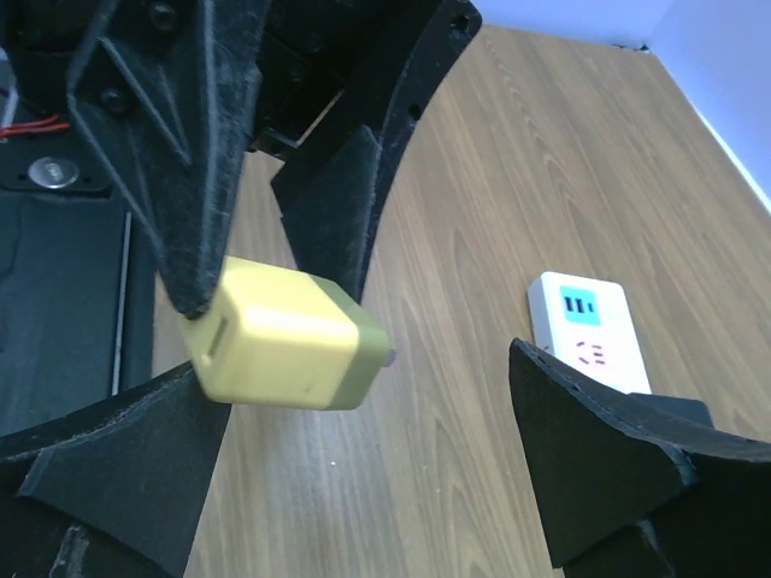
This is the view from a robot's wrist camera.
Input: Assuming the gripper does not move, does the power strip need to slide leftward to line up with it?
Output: yep
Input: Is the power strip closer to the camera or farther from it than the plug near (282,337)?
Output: farther
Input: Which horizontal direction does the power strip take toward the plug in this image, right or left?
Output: left
